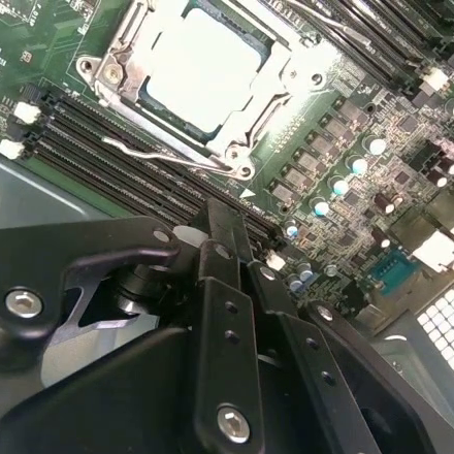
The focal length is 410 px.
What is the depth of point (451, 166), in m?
0.207
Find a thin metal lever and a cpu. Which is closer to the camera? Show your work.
Thin metal lever: at (166, 157), depth ≈ 21.4 cm
Cpu: at (202, 62), depth ≈ 18.5 cm
Depths: 18.5 < 21.4
Closer: cpu
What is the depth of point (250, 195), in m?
0.228
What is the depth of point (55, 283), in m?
0.078
